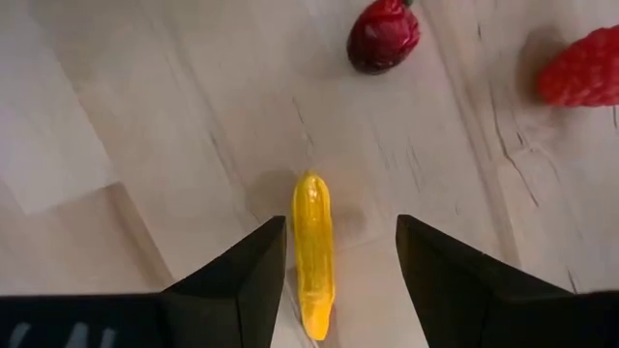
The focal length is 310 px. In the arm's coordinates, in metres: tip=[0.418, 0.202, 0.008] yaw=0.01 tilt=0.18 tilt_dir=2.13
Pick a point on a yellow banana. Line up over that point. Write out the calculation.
Yellow banana: pixel (313, 253)
Where the gripper would land: (346, 217)
Offset right in the image ≈ -0.011 m
Offset up in the image ≈ -0.010 m
Image right, in the arm's axes = (cos(yaw), sin(yaw)) = (cos(0.01), sin(0.01)) = (1.000, 0.010)
Image up, in the arm's axes = (-sin(yaw), cos(yaw)) = (-0.010, 1.000)
Move = offset right × image right + offset up × image up = -0.011 × (1.000, 0.010) + (-0.010) × (-0.010, 1.000) = (-0.011, -0.010) m
Target = tip + move = (0.418, 0.202) + (-0.011, -0.010) = (0.407, 0.192) m
Distance to move = √((-0.011)² + (-0.010)²) = 0.015 m
Already lined up (within 0.02 m)? 0.015 < 0.02, so yes
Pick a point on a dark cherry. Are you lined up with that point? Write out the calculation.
Dark cherry: pixel (383, 36)
Where the gripper would land: (346, 217)
Offset right in the image ≈ 0.010 m
Offset up in the image ≈ 0.062 m
Image right, in the arm's axes = (cos(yaw), sin(yaw)) = (cos(0.01), sin(0.01)) = (1.000, 0.010)
Image up, in the arm's axes = (-sin(yaw), cos(yaw)) = (-0.010, 1.000)
Move = offset right × image right + offset up × image up = 0.010 × (1.000, 0.010) + 0.062 × (-0.010, 1.000) = (0.009, 0.062) m
Target = tip + move = (0.418, 0.202) + (0.009, 0.062) = (0.427, 0.264) m
Distance to move = √(0.009² + 0.062²) = 0.063 m
Lined up (within 0.02 m)? 0.063 ≥ 0.02, so no
